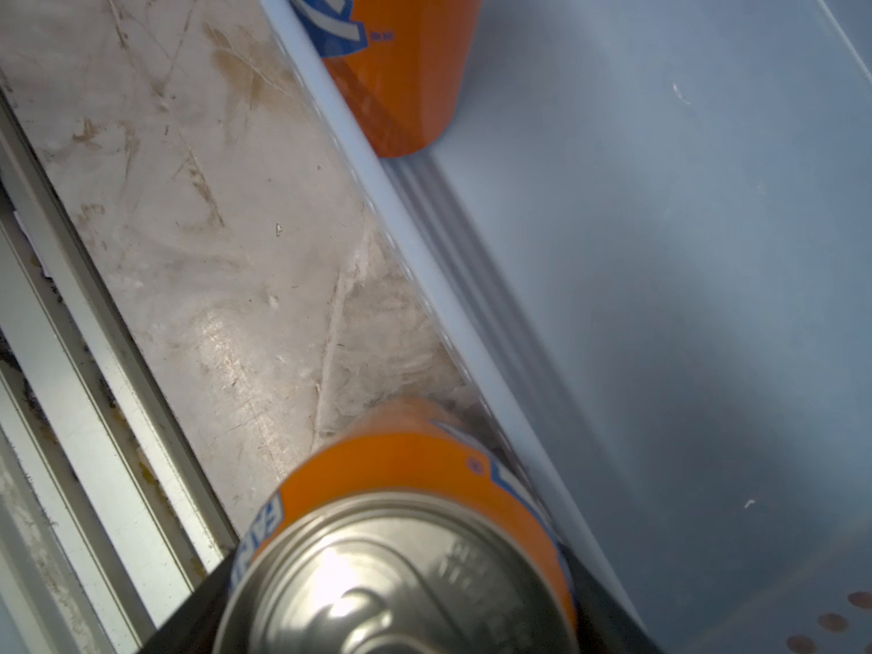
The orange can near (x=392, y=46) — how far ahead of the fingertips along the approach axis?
7.2 cm
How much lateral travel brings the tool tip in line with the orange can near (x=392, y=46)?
left 0.4 cm
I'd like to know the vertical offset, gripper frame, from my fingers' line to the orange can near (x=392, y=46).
up 10.9 cm
